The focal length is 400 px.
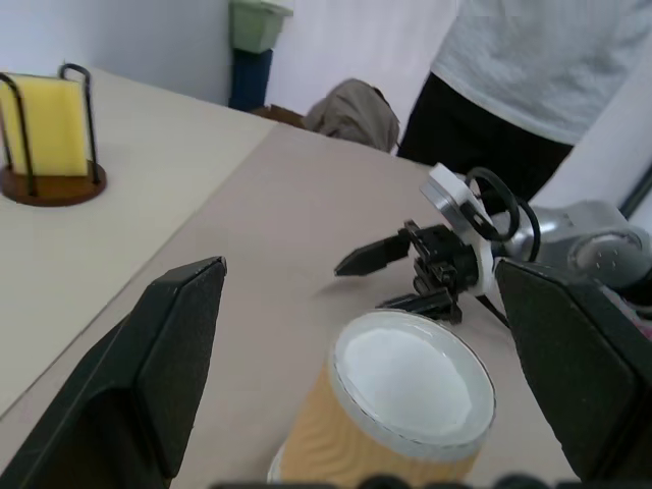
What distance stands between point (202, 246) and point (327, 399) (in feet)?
0.93

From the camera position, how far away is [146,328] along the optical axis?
66mm

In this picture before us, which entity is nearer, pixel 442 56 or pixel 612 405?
pixel 612 405

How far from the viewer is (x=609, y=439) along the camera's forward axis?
0.213 feet

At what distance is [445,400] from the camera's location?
0.473ft

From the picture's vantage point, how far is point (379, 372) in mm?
149

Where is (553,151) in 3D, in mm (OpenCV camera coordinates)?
(495, -205, 882)

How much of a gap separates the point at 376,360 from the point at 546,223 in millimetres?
266

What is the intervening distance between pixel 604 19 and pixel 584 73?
0.09 meters

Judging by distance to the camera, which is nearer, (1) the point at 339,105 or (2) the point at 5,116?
(2) the point at 5,116

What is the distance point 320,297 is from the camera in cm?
38.3

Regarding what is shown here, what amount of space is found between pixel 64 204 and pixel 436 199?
0.36 metres

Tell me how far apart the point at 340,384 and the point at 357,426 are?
0.01m

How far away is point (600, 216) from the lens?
34.4 cm

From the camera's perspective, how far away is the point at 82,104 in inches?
15.84

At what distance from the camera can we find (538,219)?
0.35m

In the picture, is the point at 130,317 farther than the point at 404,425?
No

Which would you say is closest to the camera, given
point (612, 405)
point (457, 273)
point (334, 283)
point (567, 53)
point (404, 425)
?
point (612, 405)

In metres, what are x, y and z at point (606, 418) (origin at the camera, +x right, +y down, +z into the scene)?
(0.045, 0.028, 0.065)

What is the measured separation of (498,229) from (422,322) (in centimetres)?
18.4

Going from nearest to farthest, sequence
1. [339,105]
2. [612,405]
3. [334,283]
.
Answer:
[612,405]
[334,283]
[339,105]

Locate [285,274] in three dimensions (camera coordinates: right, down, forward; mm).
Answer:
(-41, 29, 396)

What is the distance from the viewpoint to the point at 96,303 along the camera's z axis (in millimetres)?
315
